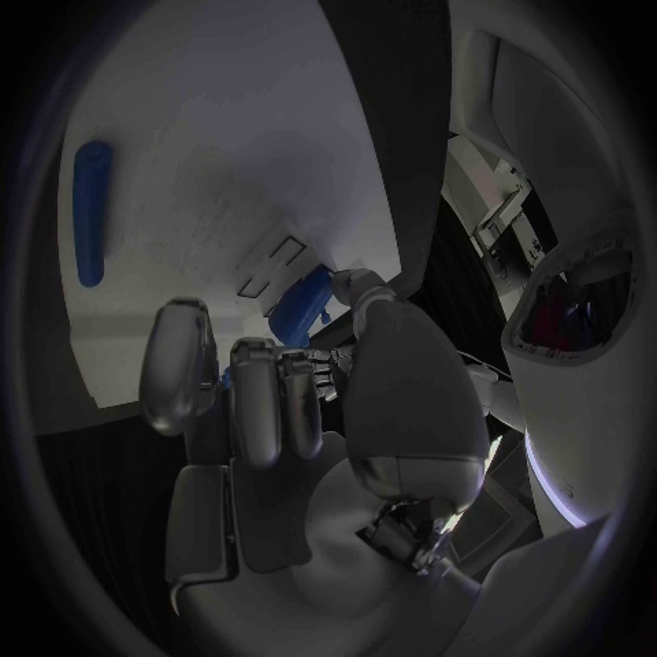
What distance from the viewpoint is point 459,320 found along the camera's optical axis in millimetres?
1055

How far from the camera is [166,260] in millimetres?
81

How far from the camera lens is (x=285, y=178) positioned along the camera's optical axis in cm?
8.5

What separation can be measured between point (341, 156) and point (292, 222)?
46 mm

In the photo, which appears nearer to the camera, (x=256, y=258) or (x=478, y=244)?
(x=256, y=258)

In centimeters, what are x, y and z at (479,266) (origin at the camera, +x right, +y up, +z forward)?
(105.8, 33.6, 96.3)

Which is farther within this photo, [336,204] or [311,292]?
[311,292]

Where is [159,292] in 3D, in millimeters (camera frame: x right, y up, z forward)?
(-109, 19, 93)

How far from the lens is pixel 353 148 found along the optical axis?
0.087 metres

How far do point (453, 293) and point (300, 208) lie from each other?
4.315 feet

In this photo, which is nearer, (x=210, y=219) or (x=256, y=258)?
(x=210, y=219)

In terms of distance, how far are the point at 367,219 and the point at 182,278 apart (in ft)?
0.493

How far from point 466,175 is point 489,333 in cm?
85.2

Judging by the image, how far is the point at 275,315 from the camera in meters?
0.152

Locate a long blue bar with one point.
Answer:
(91, 211)

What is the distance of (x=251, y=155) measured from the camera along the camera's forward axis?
0.217 feet

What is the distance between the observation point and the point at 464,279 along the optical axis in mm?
1021

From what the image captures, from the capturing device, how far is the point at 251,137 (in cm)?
5.9
